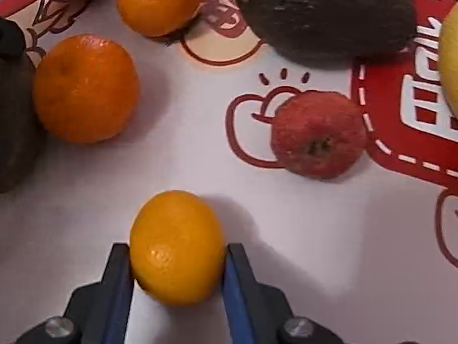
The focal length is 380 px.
* **farther item, the little red fruit near column 319, row 132 vs the small orange near column 86, row 87:** small orange
* **3D distance between the little red fruit near column 319, row 132 and the small orange near column 86, row 87 (mm):** 84
* **the small orange near column 86, row 87 aperture needed (mm):** 44
